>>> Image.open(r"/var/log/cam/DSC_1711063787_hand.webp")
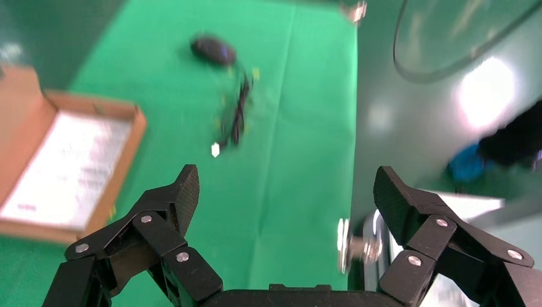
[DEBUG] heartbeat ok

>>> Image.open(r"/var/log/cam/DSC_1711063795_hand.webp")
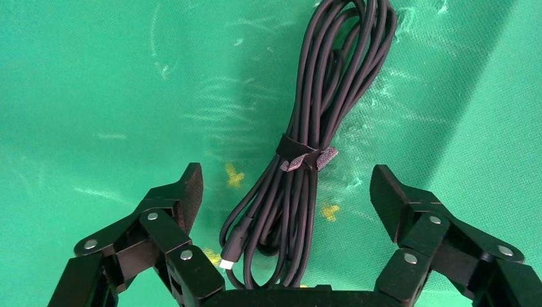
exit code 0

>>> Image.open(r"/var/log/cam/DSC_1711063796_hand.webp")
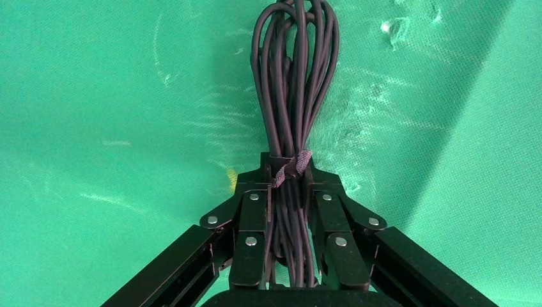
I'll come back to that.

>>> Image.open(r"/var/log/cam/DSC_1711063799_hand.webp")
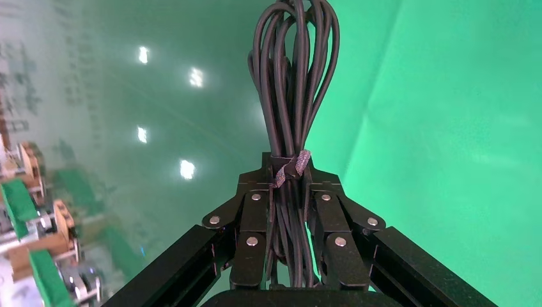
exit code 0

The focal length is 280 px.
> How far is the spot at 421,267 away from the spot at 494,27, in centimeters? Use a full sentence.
The vector from the spot at 421,267 to the spot at 494,27 has a length of 27.4 centimetres.
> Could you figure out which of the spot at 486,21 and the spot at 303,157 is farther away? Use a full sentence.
Of the pair the spot at 486,21 and the spot at 303,157, the one farther out is the spot at 486,21.
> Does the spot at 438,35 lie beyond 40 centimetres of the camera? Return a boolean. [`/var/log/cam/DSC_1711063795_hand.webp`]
False
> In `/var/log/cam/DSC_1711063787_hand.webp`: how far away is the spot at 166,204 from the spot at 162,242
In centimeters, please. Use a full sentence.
The actual distance between the spot at 162,242 and the spot at 166,204 is close to 2.7 centimetres.
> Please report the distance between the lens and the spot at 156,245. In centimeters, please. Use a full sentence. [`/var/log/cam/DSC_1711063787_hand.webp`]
Relative to the camera, the spot at 156,245 sits at a depth of 9.2 centimetres.
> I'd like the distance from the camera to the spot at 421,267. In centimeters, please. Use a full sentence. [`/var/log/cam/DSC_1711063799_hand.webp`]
The z-distance from the camera to the spot at 421,267 is 8.6 centimetres.
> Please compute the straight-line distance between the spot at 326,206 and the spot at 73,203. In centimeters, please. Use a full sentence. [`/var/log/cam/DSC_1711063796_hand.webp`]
A string stretched from the spot at 326,206 to the spot at 73,203 would measure 18.4 centimetres.
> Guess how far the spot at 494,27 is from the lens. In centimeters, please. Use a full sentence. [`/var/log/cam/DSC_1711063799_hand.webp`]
The scene depth at the spot at 494,27 is 25.2 centimetres.
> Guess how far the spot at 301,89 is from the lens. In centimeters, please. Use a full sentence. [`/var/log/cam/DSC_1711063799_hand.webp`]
From where the picture was taken, the spot at 301,89 is about 14.3 centimetres away.
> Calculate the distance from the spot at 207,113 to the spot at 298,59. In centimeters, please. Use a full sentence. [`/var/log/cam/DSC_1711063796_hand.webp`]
The spot at 298,59 lies at a distance from the spot at 207,113 of about 6.8 centimetres.
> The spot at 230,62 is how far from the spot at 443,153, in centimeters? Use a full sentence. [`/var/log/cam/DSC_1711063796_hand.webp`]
The straight-line distance between the spot at 443,153 and the spot at 230,62 is 13.9 centimetres.
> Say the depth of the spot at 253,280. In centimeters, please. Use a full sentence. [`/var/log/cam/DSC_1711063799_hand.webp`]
The depth of the spot at 253,280 is 7.9 centimetres.
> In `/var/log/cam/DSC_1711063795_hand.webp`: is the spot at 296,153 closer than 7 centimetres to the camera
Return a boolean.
False
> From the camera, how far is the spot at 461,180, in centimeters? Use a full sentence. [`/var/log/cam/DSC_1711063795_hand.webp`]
Along the camera's viewing axis, the spot at 461,180 is 16.1 centimetres out.
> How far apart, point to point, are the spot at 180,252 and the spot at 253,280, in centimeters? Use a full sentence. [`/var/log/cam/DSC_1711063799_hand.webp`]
distance from the spot at 180,252 to the spot at 253,280 is roughly 2.7 centimetres
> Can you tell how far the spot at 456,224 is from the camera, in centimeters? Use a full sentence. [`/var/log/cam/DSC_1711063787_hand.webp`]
The image puts the spot at 456,224 at a depth of 10.4 centimetres.
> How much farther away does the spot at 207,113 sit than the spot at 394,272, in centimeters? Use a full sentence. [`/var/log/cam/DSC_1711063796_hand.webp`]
The depth of the spot at 207,113 exceeds that of the spot at 394,272 by 7.9 centimetres.
